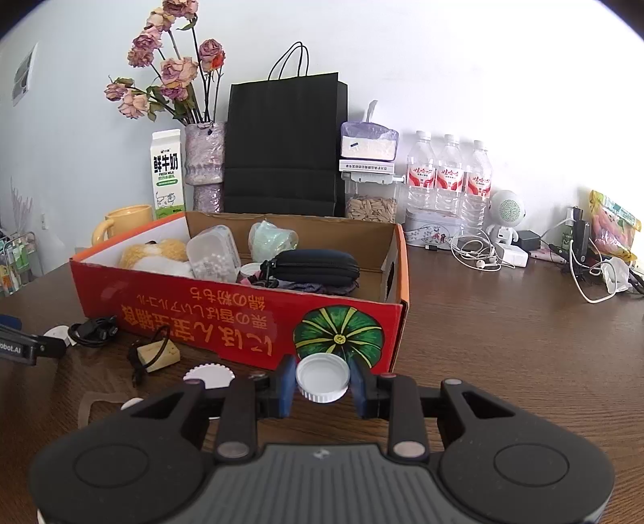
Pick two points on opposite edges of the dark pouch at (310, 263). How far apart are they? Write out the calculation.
Physical span ≈ 2.7 cm
Opposite edges: (309, 283), (312, 249)
Span in pixels = √((312 − 309)² + (283 − 249)²) = 34 px
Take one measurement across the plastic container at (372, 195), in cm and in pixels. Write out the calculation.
Physical span ≈ 10.2 cm
Opposite edges: (345, 195), (398, 199)
Span in pixels = √((398 − 345)² + (199 − 195)²) = 53 px
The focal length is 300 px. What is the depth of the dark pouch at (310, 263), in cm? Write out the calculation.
Distance from the camera = focal length × physical span ÷ span in pixels = 300 × 2.7 ÷ 34 = 23.8 cm
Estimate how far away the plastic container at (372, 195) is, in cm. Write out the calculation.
Distance from the camera = focal length × physical span ÷ span in pixels = 300 × 10.2 ÷ 53 = 57.7 cm
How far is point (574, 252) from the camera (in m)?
0.495
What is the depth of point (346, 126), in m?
0.478
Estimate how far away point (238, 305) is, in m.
0.195
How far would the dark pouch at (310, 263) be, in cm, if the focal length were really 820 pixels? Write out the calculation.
Distance from the camera = focal length × physical span ÷ span in pixels = 820 × 2.7 ÷ 34 = 65.1 cm
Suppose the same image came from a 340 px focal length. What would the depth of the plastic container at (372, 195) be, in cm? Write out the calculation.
Distance from the camera = focal length × physical span ÷ span in pixels = 340 × 10.2 ÷ 53 = 65.4 cm
